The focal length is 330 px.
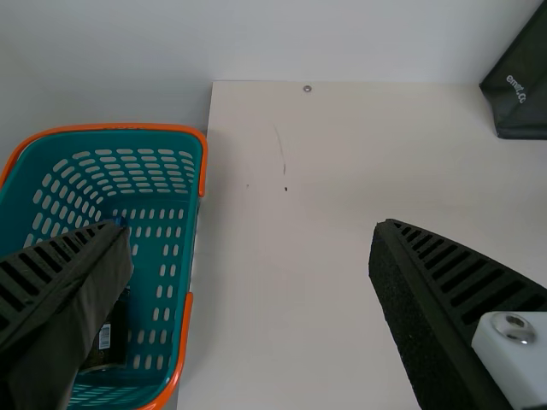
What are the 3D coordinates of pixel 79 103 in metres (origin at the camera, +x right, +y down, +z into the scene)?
(-0.378, -0.188, 0.646)

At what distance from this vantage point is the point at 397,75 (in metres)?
0.592

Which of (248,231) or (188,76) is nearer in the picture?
(248,231)

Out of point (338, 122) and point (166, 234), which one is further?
point (166, 234)

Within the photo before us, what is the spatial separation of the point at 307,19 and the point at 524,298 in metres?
0.520

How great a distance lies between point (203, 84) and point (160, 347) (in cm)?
45.7

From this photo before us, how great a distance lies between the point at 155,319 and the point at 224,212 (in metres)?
0.227

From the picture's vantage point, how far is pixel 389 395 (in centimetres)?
38.1

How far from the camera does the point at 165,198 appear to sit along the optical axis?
2.108ft

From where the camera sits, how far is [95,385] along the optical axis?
0.481m

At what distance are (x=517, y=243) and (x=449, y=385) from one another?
51.0 centimetres

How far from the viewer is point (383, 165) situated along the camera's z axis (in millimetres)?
525

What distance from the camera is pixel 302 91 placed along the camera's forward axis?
592 millimetres

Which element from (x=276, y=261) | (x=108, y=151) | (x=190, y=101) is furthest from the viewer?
(x=190, y=101)

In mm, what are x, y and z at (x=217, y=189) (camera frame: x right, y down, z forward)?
(-84, -16, 503)

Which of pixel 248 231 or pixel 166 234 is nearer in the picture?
pixel 248 231

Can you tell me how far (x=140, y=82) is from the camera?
604mm

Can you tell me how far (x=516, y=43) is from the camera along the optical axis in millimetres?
517

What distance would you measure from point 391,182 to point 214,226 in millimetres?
274

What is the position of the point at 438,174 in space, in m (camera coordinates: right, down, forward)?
(0.257, -0.039, 0.517)

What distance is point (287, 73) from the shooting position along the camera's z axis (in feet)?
1.933

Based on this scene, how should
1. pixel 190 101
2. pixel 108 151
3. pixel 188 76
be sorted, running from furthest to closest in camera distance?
pixel 190 101 > pixel 188 76 > pixel 108 151

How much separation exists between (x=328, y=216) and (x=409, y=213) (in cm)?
12.0
